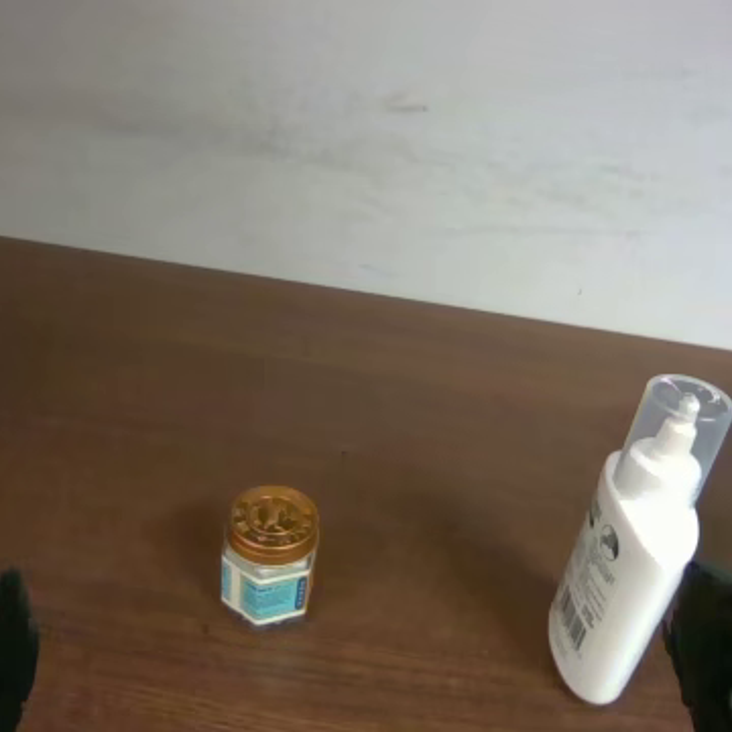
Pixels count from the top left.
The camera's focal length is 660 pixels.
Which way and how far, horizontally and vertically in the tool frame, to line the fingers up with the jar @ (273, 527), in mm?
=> left: 35 and down: 109
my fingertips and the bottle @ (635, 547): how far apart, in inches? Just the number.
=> 6.7
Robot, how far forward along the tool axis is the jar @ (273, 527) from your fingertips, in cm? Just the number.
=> 14.8
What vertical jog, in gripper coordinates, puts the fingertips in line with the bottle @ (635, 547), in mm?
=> down: 87
